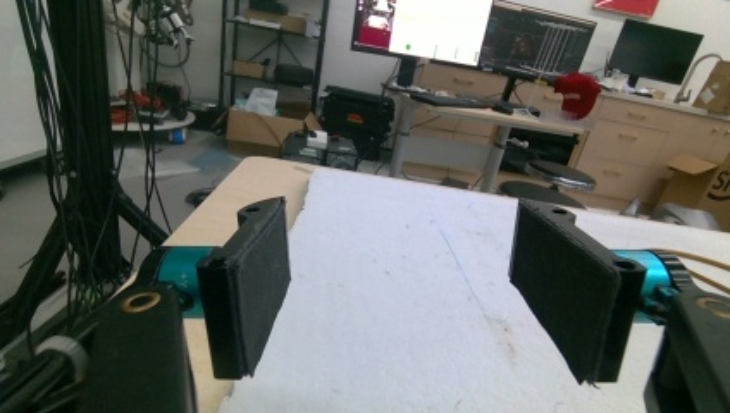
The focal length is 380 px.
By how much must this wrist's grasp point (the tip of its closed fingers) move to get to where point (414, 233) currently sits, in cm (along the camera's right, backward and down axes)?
(3.5, -22.7, 1.7)

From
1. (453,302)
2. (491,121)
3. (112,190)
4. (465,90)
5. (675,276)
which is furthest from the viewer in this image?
(465,90)

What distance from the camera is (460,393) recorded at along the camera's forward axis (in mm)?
181

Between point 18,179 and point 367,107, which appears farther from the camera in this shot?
point 367,107

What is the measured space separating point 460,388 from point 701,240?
1.577 feet

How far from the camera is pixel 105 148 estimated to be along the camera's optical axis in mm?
1027

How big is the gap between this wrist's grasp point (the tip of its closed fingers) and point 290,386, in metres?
0.103

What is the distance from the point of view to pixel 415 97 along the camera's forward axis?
59.84 inches

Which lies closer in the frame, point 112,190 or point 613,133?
point 112,190

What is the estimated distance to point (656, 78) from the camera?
303.2 centimetres

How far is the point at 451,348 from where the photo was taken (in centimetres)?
21.0

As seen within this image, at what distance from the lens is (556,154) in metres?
2.890

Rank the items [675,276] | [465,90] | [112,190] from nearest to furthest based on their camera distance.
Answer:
[675,276] < [112,190] < [465,90]

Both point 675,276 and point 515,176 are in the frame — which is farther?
point 515,176

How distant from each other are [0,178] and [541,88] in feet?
9.280

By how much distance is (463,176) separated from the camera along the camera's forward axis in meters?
2.785

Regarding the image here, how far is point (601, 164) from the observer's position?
2.877 meters

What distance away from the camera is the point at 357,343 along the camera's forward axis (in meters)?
0.201

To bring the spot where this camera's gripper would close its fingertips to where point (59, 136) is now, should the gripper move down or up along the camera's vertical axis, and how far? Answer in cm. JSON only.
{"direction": "up", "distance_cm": 18.7}

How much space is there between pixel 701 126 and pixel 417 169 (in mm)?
2151

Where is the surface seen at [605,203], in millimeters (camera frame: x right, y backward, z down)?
(1929, -2989, -23)

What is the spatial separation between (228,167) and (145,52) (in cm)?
108.9

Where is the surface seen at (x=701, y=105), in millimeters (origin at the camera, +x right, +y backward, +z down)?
(2591, -2861, -779)

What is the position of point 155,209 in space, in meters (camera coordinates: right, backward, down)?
(-0.941, -1.671, 0.010)

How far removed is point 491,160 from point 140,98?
221.1cm

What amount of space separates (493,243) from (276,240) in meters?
0.292

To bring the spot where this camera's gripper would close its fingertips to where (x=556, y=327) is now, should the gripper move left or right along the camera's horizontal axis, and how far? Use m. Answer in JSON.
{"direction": "right", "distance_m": 0.035}
